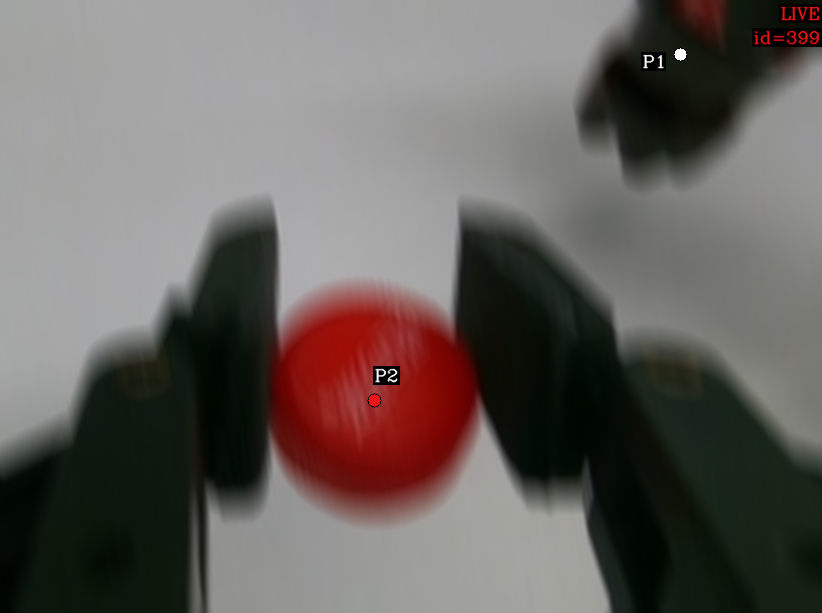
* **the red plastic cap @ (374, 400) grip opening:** 1.2 in
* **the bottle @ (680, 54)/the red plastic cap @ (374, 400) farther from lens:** the bottle
